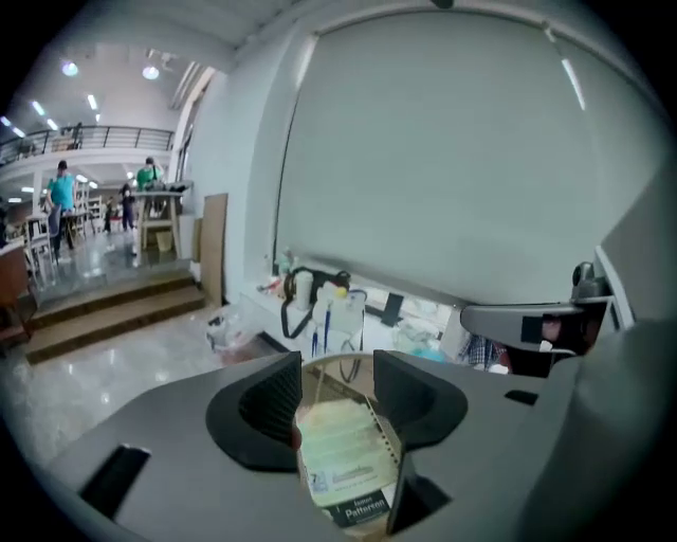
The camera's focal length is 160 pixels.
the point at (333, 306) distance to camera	68 centimetres
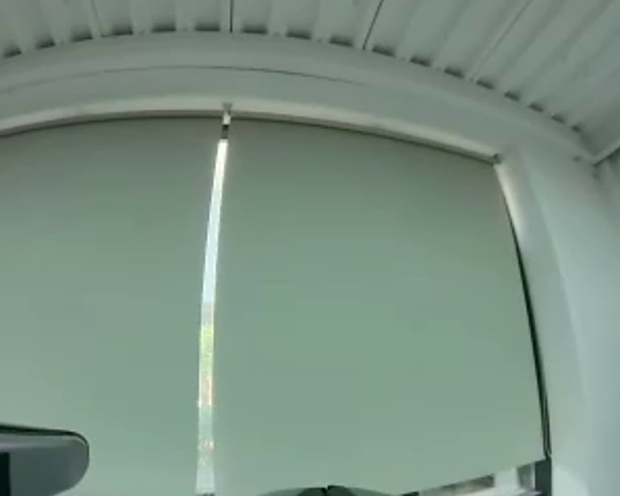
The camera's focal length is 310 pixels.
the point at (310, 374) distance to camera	118 centimetres
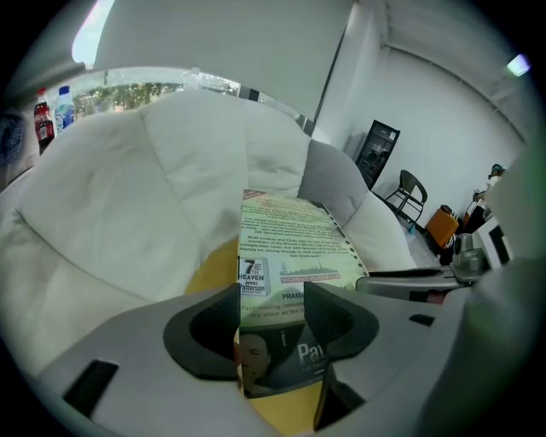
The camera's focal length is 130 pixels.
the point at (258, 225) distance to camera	14 centimetres
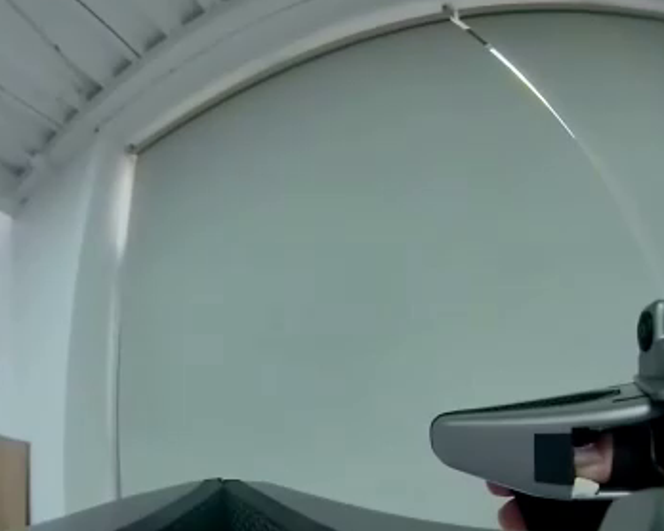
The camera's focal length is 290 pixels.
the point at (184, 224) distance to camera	109 centimetres
